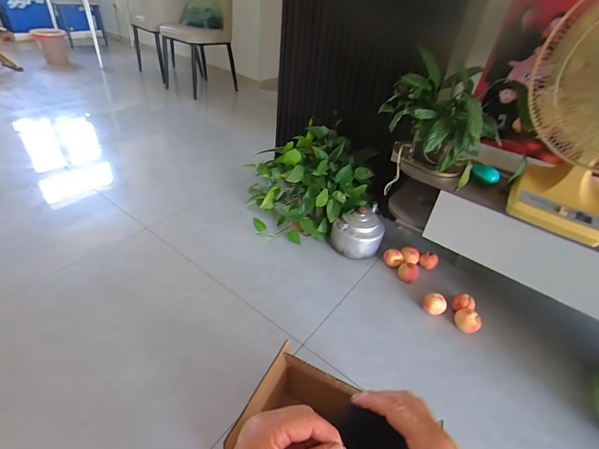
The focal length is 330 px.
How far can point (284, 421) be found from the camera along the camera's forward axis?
284mm

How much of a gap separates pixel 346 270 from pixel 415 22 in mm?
915

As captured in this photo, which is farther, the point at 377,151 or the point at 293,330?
the point at 377,151

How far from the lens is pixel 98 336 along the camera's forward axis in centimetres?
93.5

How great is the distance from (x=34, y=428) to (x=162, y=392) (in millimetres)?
267

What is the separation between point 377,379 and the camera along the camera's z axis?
0.899 m

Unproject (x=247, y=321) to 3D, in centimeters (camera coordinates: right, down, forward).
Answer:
(-16.2, 30.1, 101.8)

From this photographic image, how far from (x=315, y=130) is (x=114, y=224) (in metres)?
0.917

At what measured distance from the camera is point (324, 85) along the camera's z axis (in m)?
1.430

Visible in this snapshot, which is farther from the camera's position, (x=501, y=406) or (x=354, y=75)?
(x=354, y=75)

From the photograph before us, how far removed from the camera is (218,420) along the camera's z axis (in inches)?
31.21

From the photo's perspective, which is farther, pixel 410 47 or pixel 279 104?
pixel 279 104

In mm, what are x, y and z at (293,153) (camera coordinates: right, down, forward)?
(-22, -276, 1272)

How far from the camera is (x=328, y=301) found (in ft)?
3.645

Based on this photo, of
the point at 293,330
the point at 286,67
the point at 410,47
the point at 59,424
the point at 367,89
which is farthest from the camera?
the point at 286,67

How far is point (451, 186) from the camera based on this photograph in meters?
1.002

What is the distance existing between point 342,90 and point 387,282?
2.678ft

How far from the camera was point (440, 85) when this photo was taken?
3.430 feet

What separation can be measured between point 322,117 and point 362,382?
110.3 cm

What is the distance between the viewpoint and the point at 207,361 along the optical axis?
2.986ft

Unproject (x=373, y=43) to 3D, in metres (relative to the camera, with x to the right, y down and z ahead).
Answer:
(0.284, -0.696, 1.260)

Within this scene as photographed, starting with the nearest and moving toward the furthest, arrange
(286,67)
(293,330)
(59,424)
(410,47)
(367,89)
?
(59,424)
(293,330)
(410,47)
(367,89)
(286,67)

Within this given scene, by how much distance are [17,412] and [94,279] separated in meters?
0.416
